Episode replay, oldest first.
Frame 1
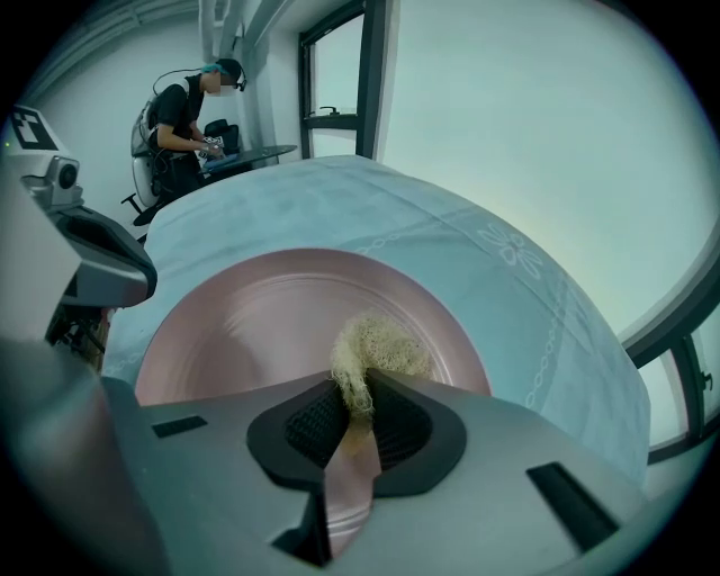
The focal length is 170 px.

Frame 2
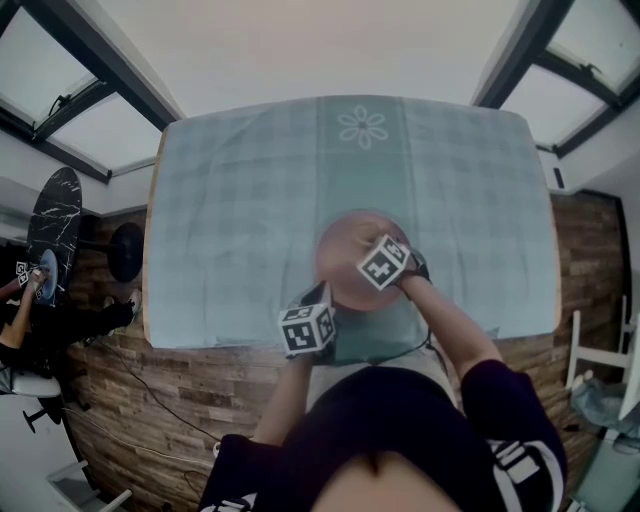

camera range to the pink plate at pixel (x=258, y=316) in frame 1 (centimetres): 14.1
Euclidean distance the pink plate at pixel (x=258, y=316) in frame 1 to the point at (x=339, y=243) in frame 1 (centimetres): 13.2
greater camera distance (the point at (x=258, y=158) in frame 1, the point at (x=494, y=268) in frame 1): point at (x=258, y=158) in frame 1
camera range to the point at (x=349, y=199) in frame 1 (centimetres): 31.1
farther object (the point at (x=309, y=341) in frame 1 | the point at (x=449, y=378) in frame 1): point at (x=309, y=341) in frame 1
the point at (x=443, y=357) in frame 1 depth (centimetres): 11.9
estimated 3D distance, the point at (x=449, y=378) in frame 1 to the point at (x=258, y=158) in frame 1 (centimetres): 132.0
